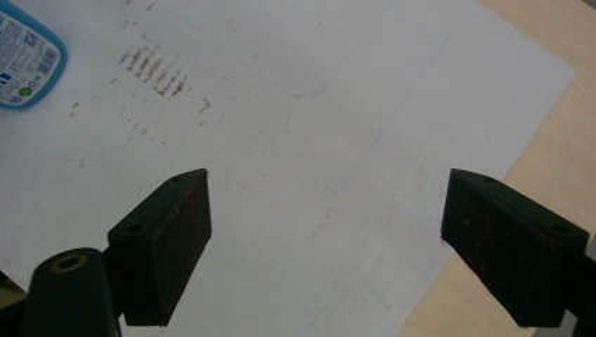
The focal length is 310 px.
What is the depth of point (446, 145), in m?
0.34
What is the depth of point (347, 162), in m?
0.34
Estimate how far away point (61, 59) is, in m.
0.34
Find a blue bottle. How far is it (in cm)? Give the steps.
Pixel: (31, 47)
Edges: (33, 18), (33, 104)
Apparent span = 104 - 18 = 86 px
Actual span ~ 9.1 cm
Distance = focal length * actual span / apparent span = 310 * 9.1 / 86 = 32.8 cm
